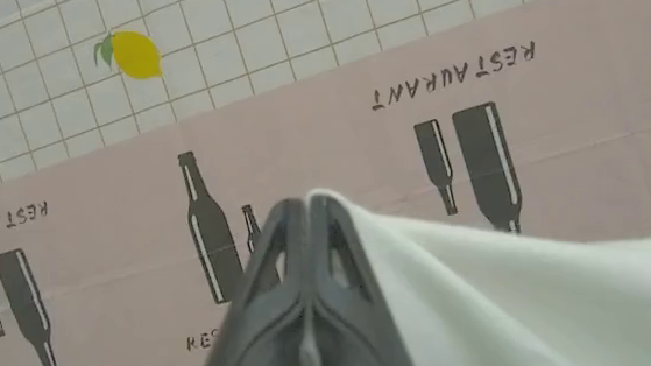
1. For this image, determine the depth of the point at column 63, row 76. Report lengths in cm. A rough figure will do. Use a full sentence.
The distance between the lens and the point at column 63, row 76 is 66 centimeters.
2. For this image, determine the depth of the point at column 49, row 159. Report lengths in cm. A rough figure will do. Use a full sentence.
The distance between the lens and the point at column 49, row 159 is 68 centimeters.
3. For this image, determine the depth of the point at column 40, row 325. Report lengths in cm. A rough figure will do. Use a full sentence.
The distance between the lens and the point at column 40, row 325 is 71 centimeters.
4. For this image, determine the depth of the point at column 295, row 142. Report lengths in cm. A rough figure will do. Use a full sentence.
The distance between the lens and the point at column 295, row 142 is 64 centimeters.
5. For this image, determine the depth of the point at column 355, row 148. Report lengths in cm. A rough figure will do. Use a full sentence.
The distance between the lens and the point at column 355, row 148 is 63 centimeters.
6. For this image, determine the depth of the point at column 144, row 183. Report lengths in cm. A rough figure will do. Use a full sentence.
The distance between the lens and the point at column 144, row 183 is 66 centimeters.
